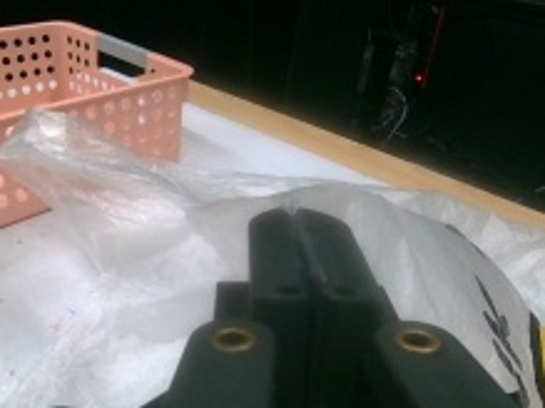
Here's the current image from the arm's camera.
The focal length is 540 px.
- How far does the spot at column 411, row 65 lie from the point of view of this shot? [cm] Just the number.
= 192.4
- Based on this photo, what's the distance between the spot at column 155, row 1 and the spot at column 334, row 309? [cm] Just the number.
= 142.0
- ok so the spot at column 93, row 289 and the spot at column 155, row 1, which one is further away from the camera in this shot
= spot at column 155, row 1
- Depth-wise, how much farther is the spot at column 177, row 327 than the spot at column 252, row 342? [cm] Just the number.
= 22.8
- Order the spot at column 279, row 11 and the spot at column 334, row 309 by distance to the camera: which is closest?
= spot at column 334, row 309
